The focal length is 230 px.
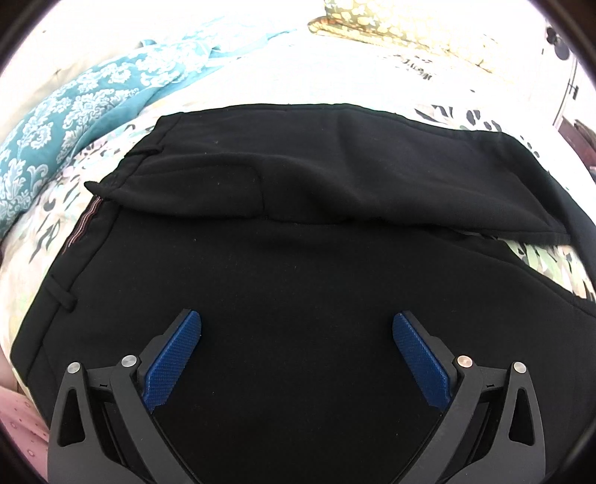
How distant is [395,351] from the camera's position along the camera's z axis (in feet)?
0.310

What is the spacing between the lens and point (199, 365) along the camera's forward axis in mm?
92

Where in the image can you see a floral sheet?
(40, 223)

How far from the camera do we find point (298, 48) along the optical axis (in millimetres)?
504

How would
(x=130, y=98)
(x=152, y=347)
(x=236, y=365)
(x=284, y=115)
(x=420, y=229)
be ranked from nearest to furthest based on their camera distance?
1. (x=152, y=347)
2. (x=236, y=365)
3. (x=420, y=229)
4. (x=284, y=115)
5. (x=130, y=98)

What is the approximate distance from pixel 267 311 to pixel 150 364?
2.27 inches

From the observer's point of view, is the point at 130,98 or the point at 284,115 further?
the point at 130,98

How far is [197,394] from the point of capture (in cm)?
8.4

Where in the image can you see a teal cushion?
(67,123)

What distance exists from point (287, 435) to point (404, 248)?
11.2cm

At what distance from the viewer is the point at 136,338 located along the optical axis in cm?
9.2

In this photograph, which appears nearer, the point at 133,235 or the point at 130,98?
the point at 133,235

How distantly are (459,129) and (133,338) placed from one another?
0.443 meters

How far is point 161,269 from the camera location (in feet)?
0.373

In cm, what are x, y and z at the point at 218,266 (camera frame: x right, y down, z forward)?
(-4.0, 1.1, 11.4)

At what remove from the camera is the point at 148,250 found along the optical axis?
12.0 centimetres

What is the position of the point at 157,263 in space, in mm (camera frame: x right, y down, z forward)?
(-80, 10, 116)

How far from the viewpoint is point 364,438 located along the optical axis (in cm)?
7.3

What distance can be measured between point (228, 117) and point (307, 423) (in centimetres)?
27.9
